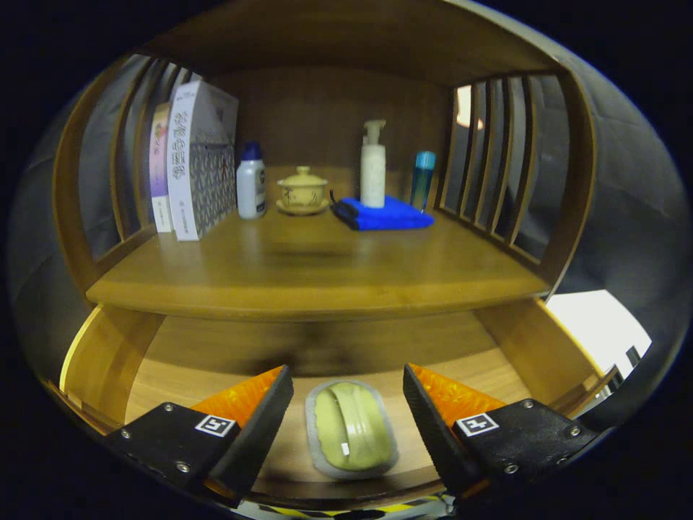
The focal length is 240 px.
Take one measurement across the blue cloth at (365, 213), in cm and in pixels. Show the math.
True size ≈ 13.2 cm
Endpoints: (336, 214), (420, 212)
Apparent size = √((420 - 336)² + (214 - 212)²) = 84 px
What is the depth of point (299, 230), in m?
0.305
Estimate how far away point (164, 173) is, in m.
0.226
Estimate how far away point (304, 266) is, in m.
0.219
